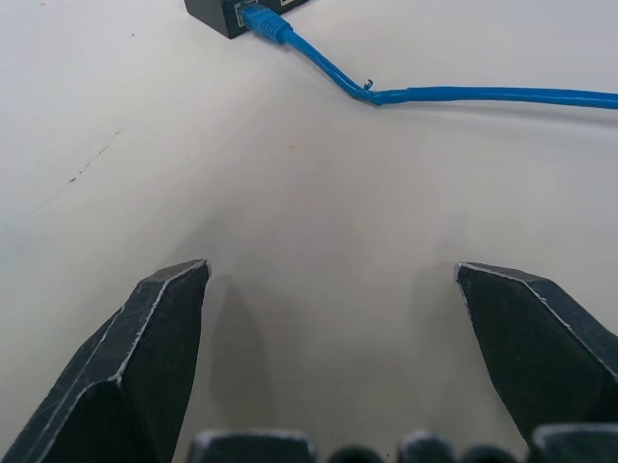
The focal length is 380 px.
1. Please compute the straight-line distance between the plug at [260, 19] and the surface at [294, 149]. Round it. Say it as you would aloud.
Eight centimetres
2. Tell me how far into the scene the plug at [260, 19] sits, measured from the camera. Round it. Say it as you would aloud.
Seventeen centimetres
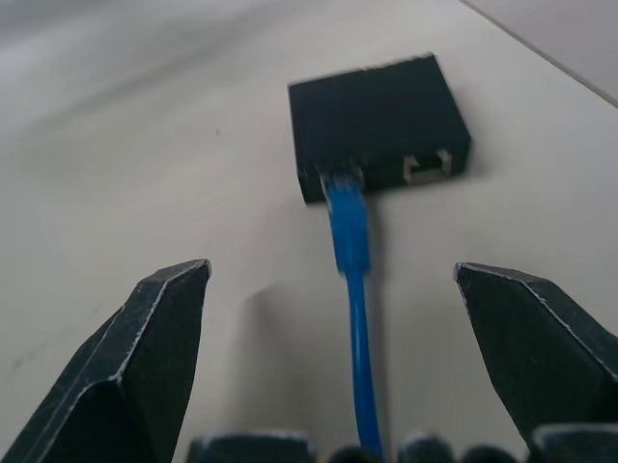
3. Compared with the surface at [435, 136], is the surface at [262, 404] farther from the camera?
No
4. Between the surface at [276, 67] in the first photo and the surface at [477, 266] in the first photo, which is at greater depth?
The surface at [276, 67] in the first photo
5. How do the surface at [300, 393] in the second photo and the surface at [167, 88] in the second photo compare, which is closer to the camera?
The surface at [300, 393] in the second photo
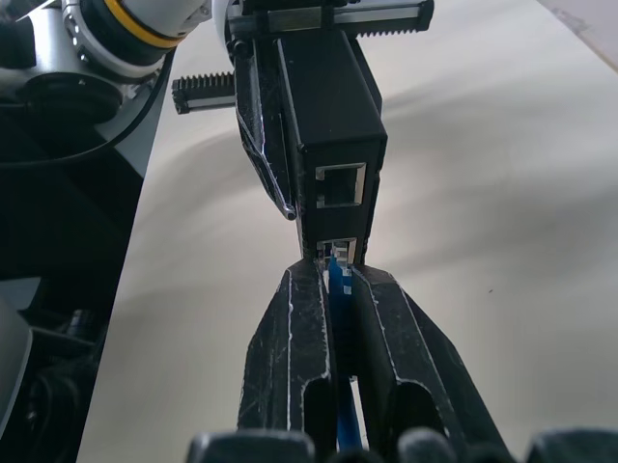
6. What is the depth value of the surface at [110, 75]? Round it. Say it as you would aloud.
Twenty-five centimetres
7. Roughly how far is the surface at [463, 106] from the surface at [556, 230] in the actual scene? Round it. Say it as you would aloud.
Eleven centimetres
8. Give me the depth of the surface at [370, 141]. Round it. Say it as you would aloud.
Nine centimetres
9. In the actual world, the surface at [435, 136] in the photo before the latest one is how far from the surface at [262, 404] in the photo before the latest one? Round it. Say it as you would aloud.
Nine centimetres
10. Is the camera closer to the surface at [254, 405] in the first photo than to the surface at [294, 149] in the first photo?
Yes
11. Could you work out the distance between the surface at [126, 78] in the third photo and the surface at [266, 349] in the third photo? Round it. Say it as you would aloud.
Twenty-six centimetres
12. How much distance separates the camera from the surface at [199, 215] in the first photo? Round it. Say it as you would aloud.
Twelve centimetres
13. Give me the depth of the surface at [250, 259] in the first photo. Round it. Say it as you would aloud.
Eleven centimetres
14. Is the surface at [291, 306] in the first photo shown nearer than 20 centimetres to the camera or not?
Yes
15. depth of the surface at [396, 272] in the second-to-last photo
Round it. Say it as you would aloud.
Eleven centimetres
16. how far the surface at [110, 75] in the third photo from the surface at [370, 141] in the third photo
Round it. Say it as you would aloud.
Twenty-three centimetres
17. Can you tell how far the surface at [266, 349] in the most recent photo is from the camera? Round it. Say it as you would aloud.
Seven centimetres
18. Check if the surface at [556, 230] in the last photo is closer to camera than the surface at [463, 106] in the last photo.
Yes
